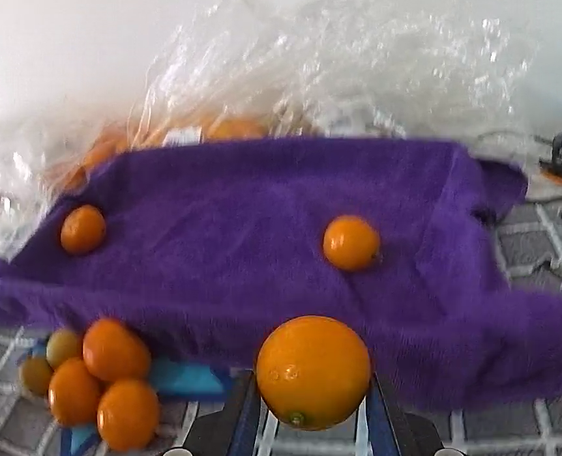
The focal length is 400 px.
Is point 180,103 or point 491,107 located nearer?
point 491,107

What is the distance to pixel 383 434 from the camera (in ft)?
0.265

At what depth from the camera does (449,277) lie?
0.658 ft

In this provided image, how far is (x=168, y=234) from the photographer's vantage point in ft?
1.011

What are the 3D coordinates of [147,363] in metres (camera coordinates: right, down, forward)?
(-0.071, 0.069, 0.195)

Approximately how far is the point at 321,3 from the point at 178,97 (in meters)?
0.192

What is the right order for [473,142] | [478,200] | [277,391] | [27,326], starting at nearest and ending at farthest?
1. [277,391]
2. [478,200]
3. [27,326]
4. [473,142]

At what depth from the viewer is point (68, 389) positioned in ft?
0.571

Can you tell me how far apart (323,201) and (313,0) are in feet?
0.840

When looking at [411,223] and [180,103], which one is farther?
[180,103]

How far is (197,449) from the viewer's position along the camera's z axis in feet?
0.246

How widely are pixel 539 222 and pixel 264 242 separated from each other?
19.6cm

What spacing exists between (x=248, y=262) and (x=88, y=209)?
155mm

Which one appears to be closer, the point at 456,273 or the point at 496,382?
the point at 496,382

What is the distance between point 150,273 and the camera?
0.272 meters

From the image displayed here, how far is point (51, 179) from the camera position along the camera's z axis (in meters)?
0.376

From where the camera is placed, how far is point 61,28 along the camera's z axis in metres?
0.466

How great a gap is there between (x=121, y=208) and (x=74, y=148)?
0.127m

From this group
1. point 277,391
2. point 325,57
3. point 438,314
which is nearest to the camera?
point 277,391

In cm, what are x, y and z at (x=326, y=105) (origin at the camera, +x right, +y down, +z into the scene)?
(4.2, -11.8, 37.3)

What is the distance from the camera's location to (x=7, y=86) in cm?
52.9

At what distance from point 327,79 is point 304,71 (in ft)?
0.097

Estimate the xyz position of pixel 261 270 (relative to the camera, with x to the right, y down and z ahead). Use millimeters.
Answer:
(-12, 27, 253)
